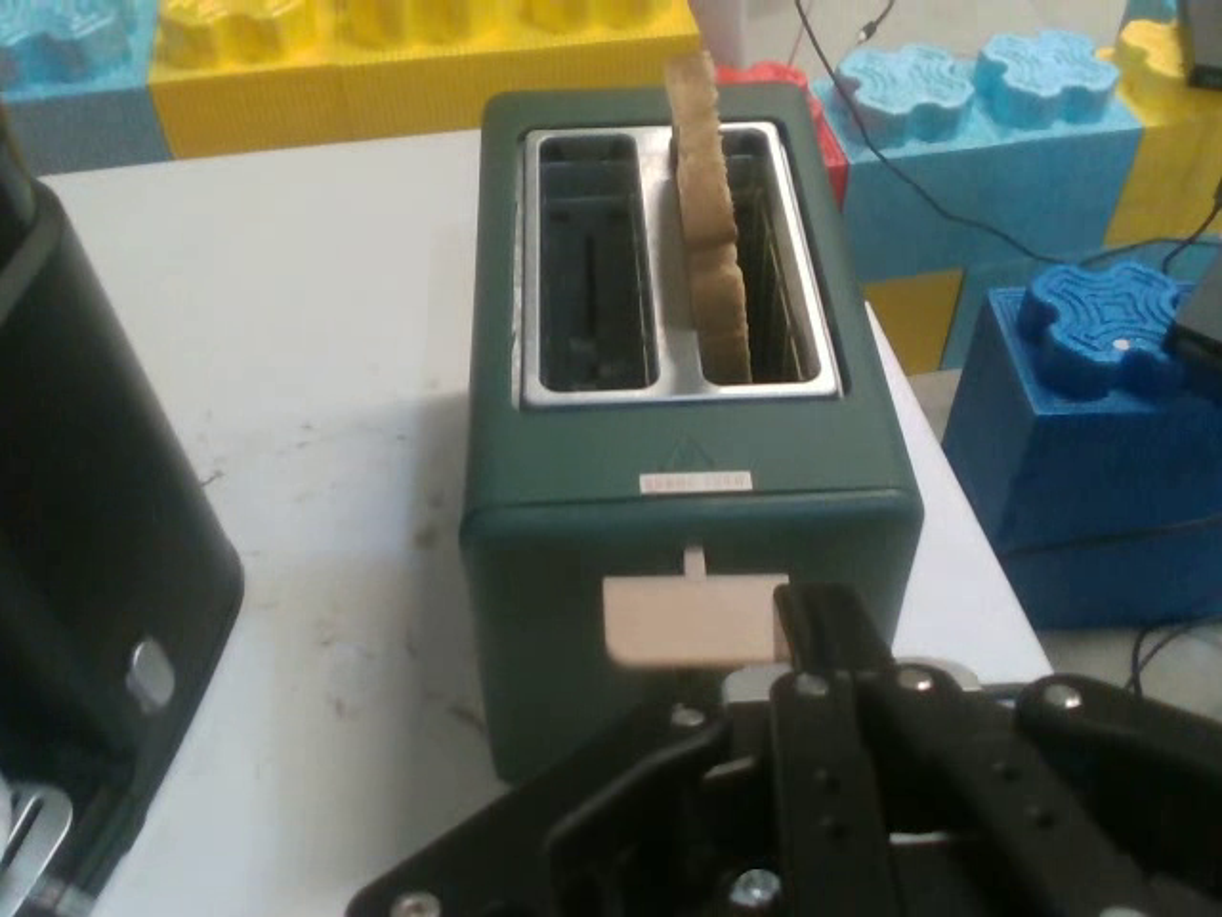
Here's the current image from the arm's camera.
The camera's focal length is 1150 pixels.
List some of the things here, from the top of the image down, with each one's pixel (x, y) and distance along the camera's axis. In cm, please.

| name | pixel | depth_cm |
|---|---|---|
| yellow toy block | [407, 65] | 96.0 |
| light blue toy block | [73, 73] | 92.0 |
| yellow toy block | [226, 75] | 93.4 |
| light blue toy block | [1032, 140] | 112.8 |
| yellow toy block | [1171, 184] | 119.5 |
| bread slice | [709, 228] | 33.3 |
| light blue toy block | [1192, 264] | 123.8 |
| yellow toy block | [915, 314] | 127.2 |
| dark blue toy block | [1070, 421] | 88.7 |
| green toaster | [602, 449] | 31.7 |
| dark blue toy block | [1173, 574] | 103.9 |

